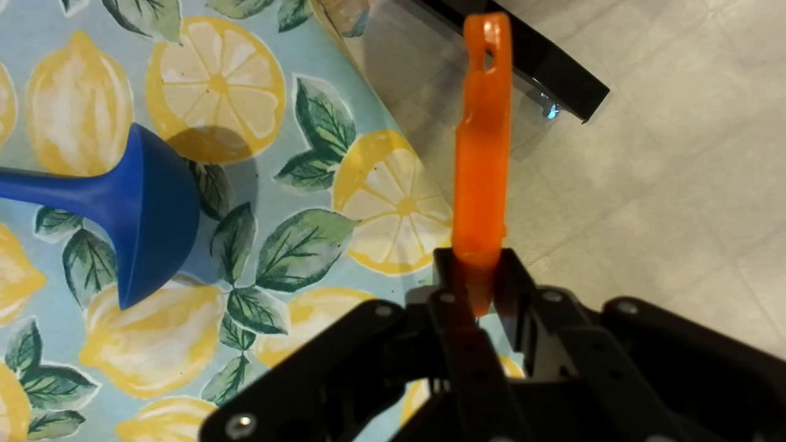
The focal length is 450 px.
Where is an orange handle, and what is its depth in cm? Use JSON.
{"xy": [484, 127], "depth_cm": 14.5}
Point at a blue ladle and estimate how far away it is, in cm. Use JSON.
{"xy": [102, 198], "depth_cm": 23.9}
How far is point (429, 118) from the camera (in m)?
0.979
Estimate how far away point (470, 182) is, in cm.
14.9
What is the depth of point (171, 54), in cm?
24.2
